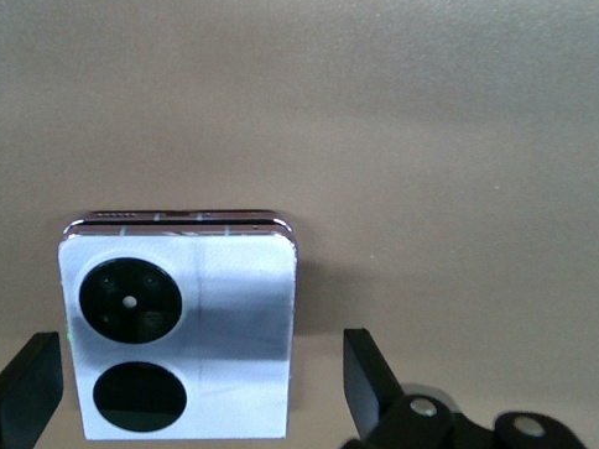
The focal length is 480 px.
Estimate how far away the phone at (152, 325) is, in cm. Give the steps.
Physical size ≈ 6.9 cm
Endpoints: (68, 325), (292, 325)
Size in the image = 292 − 68 = 224 px
Depth = focal length × physical size ÷ size in the image = 480 × 6.9 ÷ 224 = 14.8 cm
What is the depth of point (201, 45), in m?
0.14
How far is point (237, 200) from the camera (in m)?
0.15
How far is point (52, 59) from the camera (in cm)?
13.7
